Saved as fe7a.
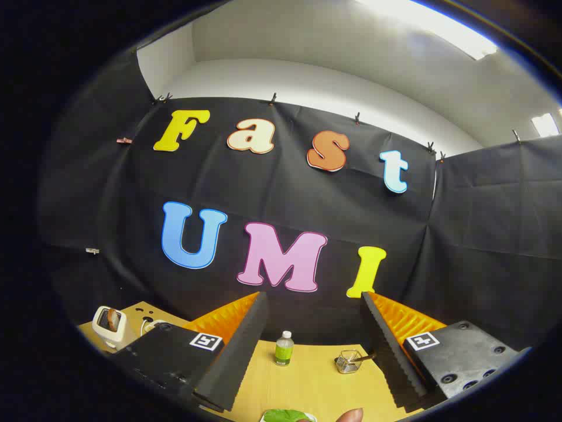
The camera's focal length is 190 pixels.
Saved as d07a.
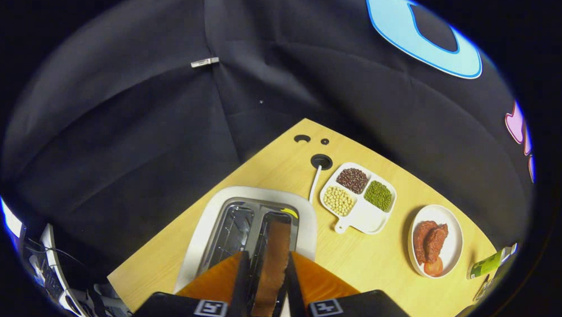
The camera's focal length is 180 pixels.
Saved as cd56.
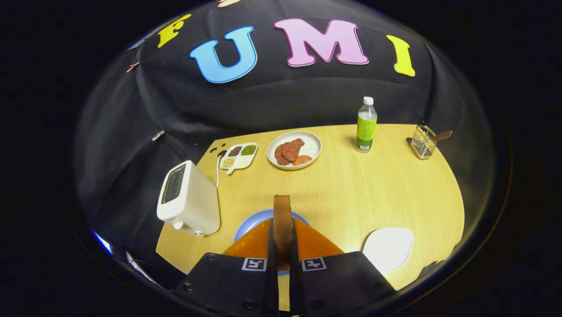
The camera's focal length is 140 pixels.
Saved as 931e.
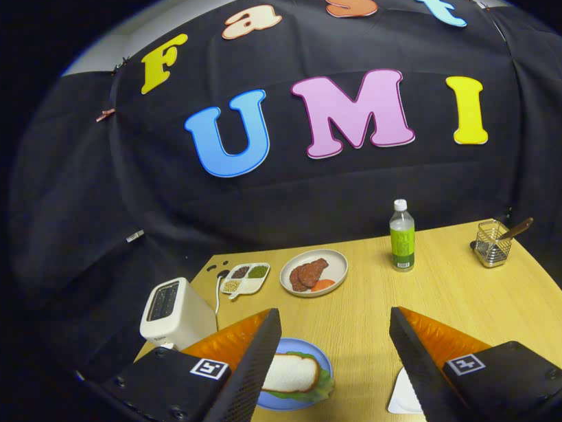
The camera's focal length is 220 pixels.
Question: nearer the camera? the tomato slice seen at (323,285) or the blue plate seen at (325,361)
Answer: the blue plate

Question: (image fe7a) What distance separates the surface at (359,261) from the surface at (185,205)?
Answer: 851 millimeters

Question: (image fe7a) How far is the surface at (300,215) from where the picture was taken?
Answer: 818 millimeters

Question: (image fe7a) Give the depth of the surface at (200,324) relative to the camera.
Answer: 85 millimeters

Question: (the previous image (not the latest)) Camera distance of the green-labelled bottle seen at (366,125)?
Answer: 374 millimeters

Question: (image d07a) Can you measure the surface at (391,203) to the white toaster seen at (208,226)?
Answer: 373 millimeters

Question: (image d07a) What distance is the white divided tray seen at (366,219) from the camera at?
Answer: 321 millimeters

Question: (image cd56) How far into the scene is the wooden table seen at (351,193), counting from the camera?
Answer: 354 millimeters

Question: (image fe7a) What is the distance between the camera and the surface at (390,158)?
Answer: 886 millimeters

